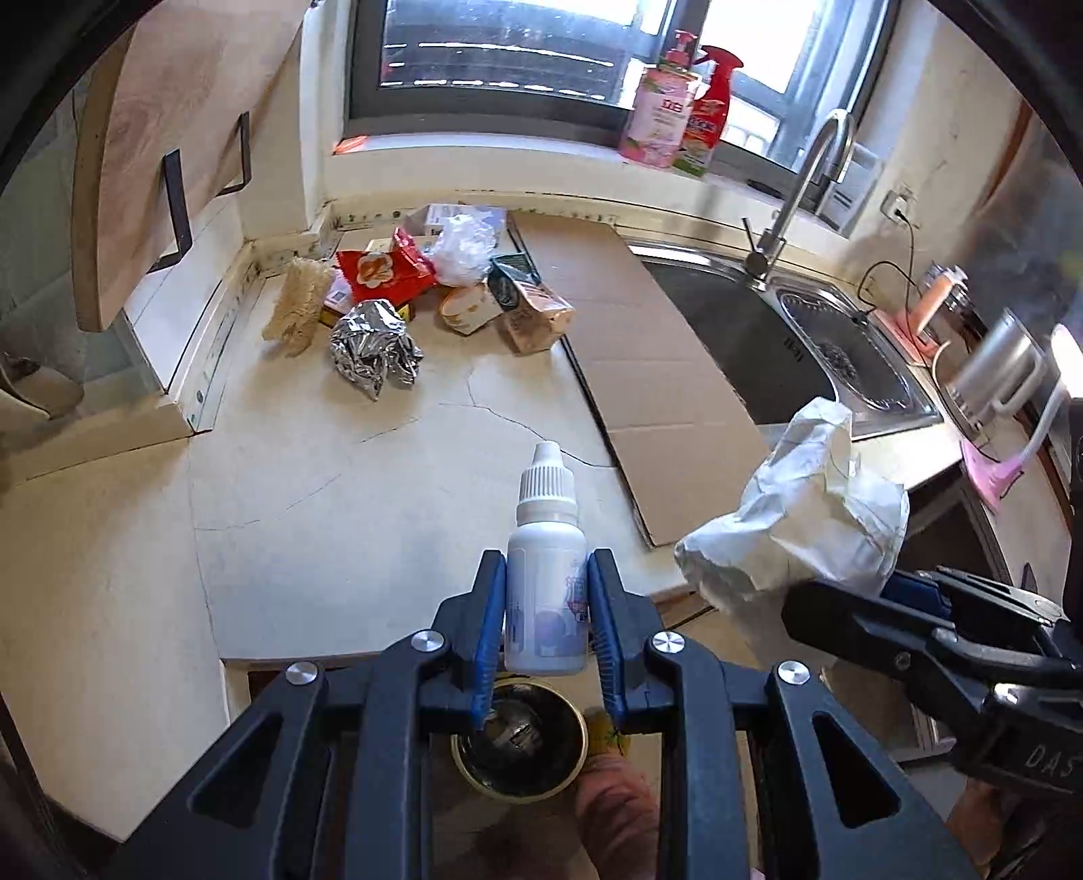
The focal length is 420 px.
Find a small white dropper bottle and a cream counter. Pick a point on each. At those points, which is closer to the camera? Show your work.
Small white dropper bottle: at (545, 576), depth ≈ 11.1 cm
Cream counter: at (325, 488), depth ≈ 26.1 cm
Compare the depths: 11.1 < 26.1
Closer to the camera: small white dropper bottle
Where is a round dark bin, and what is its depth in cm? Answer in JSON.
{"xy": [517, 741], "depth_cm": 77.3}
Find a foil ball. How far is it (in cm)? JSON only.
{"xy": [372, 342], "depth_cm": 29.6}
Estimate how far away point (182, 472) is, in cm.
23.9
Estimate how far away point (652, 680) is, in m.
0.071
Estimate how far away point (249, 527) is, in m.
0.232
